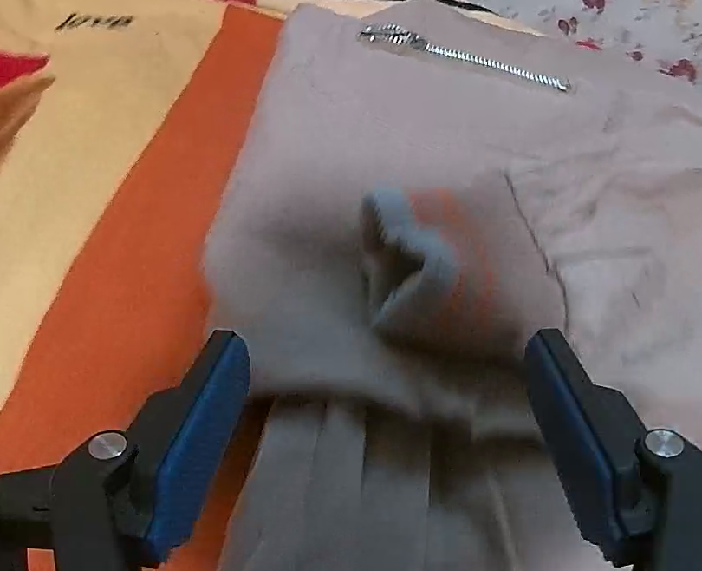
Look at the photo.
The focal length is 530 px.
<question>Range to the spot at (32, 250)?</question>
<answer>~169 mm.</answer>
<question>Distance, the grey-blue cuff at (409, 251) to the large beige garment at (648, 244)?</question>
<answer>~90 mm.</answer>
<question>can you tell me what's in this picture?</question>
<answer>a pale beige piece of clothing with a sleeve laid across it is on an orange and yellow fabric, with two dark blue and black gripper fingers reaching in from the bottom.</answer>
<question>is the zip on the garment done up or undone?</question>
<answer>the zip looks done up.</answer>
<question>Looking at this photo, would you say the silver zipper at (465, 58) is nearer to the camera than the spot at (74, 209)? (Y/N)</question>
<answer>N.</answer>
